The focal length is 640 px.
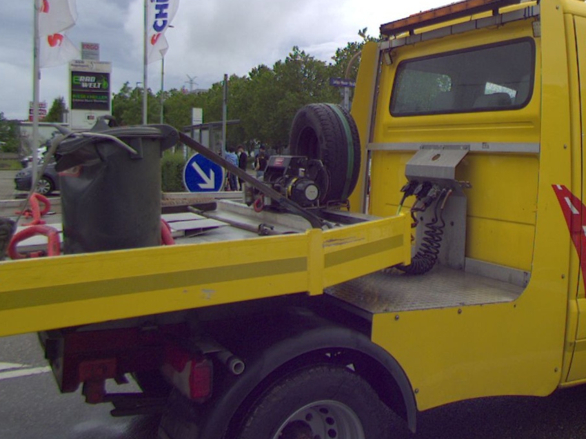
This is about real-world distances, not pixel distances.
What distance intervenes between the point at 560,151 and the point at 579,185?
199 millimetres

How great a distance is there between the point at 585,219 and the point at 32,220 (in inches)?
99.9

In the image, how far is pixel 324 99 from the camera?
11.2ft

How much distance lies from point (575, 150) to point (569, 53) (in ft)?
1.57

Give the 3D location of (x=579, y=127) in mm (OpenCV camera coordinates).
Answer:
(1454, -445, 3053)

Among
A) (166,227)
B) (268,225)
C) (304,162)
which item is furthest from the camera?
(304,162)

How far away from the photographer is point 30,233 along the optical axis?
2734mm

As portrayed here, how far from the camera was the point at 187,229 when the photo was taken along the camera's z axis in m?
2.94

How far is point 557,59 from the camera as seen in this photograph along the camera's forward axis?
3020mm

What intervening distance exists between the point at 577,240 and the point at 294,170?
4.81ft

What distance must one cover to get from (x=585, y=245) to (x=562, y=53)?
94 centimetres

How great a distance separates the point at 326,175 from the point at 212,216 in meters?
0.63

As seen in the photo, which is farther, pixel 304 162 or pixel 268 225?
pixel 304 162

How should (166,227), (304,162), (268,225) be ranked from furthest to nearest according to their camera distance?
(304,162) > (268,225) > (166,227)

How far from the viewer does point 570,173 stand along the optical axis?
9.97 ft

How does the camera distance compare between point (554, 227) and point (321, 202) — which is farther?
point (321, 202)

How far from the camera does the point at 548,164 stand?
3.00 meters

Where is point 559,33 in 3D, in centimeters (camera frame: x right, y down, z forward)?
(135, -90, 302)

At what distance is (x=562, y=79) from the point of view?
3.01 metres

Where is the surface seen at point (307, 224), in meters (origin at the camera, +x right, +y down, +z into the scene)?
(0.08, 0.02, 2.99)

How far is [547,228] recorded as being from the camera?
2.99m

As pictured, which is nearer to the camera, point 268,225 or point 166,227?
point 166,227

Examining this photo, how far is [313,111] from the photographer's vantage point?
333cm
